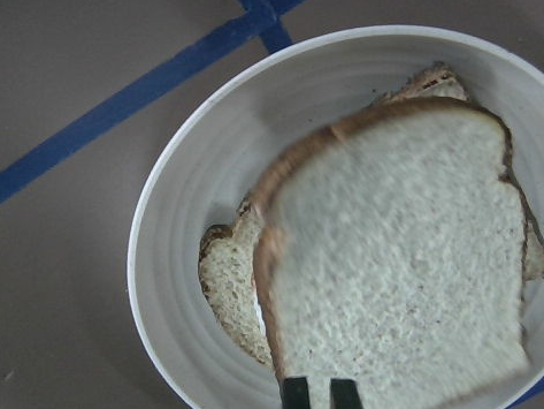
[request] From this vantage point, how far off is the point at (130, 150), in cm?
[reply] around 21.8 centimeters
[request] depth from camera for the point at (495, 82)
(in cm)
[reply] around 19.7 centimeters
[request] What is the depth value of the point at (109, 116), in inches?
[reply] around 8.4 inches
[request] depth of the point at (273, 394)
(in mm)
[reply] around 253 millimeters
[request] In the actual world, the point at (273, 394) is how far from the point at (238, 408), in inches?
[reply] around 0.7 inches
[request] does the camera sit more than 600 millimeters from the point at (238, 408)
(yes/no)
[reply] no
